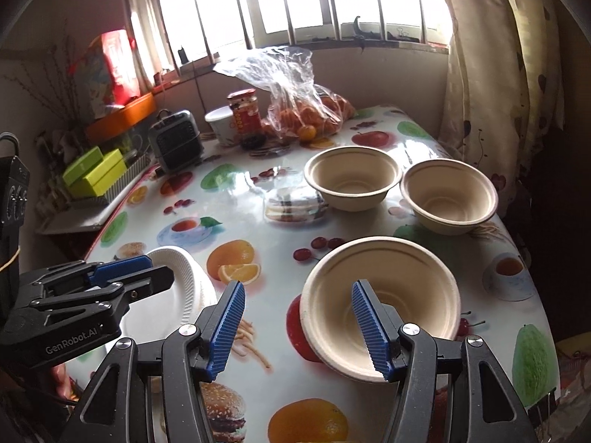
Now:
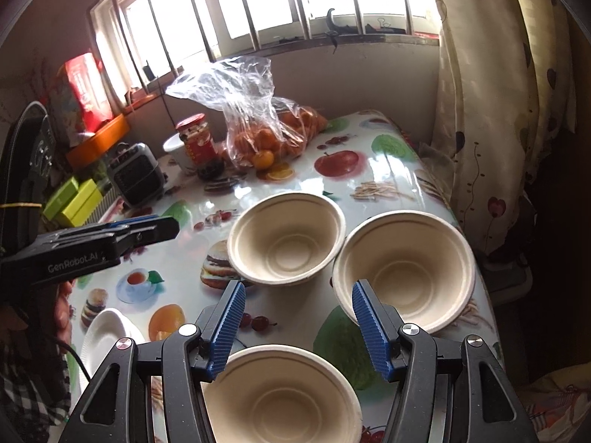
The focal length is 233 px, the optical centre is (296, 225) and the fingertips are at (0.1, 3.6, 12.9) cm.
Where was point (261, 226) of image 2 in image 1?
[327, 171]
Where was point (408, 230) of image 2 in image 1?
[443, 173]
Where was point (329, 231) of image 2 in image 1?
[383, 175]
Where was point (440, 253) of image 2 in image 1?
[468, 188]
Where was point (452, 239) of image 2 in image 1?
[477, 177]
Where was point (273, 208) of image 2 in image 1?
[336, 157]
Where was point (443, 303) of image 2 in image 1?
[476, 218]
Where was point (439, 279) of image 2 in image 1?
[470, 206]
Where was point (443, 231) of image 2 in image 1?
[469, 171]
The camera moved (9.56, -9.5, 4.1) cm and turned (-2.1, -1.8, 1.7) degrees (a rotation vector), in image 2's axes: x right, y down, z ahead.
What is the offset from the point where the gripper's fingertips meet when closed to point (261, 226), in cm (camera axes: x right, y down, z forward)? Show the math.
In image 1: (327, 171)
Lens distortion: small
Corrected for the turn = (327, 171) rotated by (2.1, 1.8, -1.7) degrees = (333, 161)
Parallax in x = 333 - 261 = 72 px
Pixels from centre = 333 - 296 = 37 px
Depth = (focal length * move right - pixels from centre * move ahead) / parallax = (233 * 9.56 - 37 * 4.1) / 72 = (2227.48 - 151.7) / 72 = 2075.78 / 72 = 28.8 cm
Right of the camera ~ -4.5 cm
Down from the camera ~ 0.2 cm
Offset = (right, down, depth) - fingertips = (-4.5, 0.2, 28.8) - (0.1, 3.6, 12.9) = (-4.6, -3.4, 15.9) cm
Between the fingers? no
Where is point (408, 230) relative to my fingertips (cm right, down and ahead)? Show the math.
In image 1: (443, 173)
Lens distortion: too large to triangulate
Depth ~ 22.3 cm
Right of the camera ~ 11.7 cm
Down from the camera ~ 0.5 cm
Offset = (right, down, depth) - fingertips = (11.7, 0.5, 22.3) - (0.1, 3.6, 12.9) = (11.6, -3.1, 9.4) cm
Between the fingers? no
